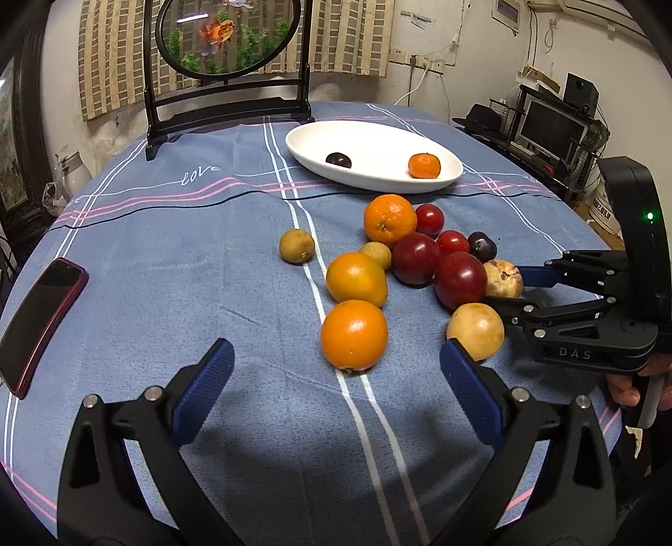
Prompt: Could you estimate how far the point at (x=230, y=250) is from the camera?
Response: roughly 0.203 metres

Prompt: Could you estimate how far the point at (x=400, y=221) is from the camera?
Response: roughly 0.198 metres

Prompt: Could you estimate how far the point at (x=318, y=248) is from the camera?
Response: roughly 0.215 metres

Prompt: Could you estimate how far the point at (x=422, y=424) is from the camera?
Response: roughly 0.115 metres

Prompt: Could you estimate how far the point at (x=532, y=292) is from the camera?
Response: roughly 0.194 metres

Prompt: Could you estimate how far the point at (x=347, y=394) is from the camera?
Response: roughly 0.128 metres

